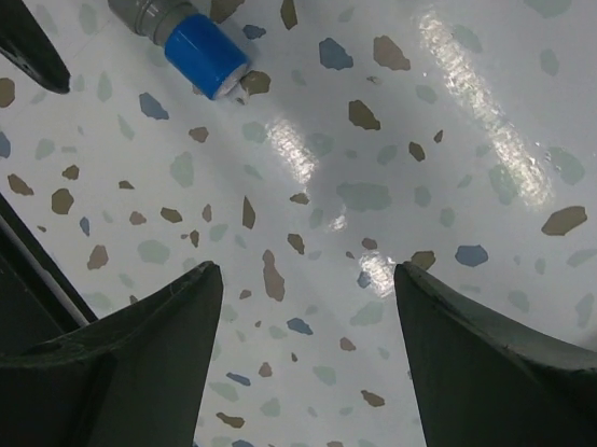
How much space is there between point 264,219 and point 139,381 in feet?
0.515

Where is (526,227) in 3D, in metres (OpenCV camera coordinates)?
(0.112, 0.002, 0.204)

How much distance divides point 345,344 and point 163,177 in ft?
0.465

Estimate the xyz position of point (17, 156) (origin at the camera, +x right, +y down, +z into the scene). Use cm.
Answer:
(-17.3, -4.1, 26.3)

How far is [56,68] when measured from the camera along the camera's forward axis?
12.0cm

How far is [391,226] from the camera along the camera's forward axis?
220mm

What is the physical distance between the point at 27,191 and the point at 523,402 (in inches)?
11.57

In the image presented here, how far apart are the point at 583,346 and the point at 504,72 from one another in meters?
0.144

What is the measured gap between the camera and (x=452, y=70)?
0.193 meters

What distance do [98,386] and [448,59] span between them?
0.189 metres

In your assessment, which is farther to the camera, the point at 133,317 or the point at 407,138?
the point at 407,138

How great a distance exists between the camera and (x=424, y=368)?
11.3cm

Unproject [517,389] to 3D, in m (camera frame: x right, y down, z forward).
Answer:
(0.032, 0.025, 0.061)

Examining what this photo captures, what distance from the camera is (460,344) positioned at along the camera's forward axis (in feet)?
0.280

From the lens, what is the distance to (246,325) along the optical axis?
258mm

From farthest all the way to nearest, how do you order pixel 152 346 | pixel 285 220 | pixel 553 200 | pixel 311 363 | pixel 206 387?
pixel 206 387
pixel 311 363
pixel 285 220
pixel 553 200
pixel 152 346

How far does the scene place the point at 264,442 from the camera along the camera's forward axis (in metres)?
0.280

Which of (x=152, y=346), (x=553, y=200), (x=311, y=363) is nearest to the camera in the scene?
(x=152, y=346)

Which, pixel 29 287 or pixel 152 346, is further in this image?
pixel 29 287

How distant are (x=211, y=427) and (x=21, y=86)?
0.243 metres

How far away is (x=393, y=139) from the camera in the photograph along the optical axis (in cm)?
20.7

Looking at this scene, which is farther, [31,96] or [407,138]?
[31,96]

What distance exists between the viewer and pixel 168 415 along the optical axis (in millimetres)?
98
